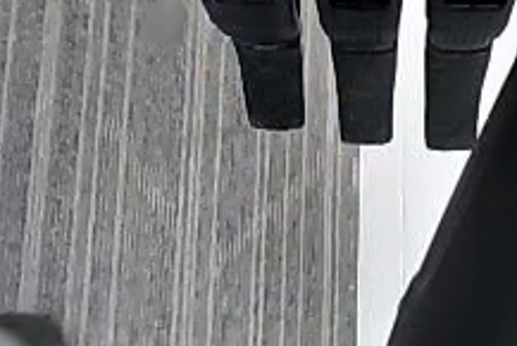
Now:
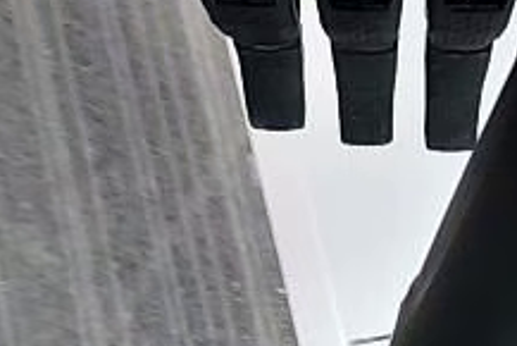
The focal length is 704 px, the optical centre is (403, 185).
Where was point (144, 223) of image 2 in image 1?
[250, 194]
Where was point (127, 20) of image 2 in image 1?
hidden
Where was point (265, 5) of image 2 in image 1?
on the gripper
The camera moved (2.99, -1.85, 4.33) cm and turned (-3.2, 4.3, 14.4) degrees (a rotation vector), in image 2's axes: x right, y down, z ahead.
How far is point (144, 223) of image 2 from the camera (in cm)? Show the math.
Same point in image 1: (250, 194)
Lens distortion: small
With the camera's turn undone = (250, 194) rotated by (3.2, -4.3, -14.4) degrees = (197, 200)
Disparity in x = 197 - 144 = 53 px
Pixels from centre = 197 - 403 = -206 px
Depth = (focal length * move right - pixels from centre * move ahead) / disparity = (704 * 2.99 - (-206) * 4.33) / 53 = (2104.96 - (-891.98)) / 53 = 2996.94 / 53 = 56.5 cm
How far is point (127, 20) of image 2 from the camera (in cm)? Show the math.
Same point in image 1: hidden, so can't triangulate
Estimated depth ~ 60.0 cm
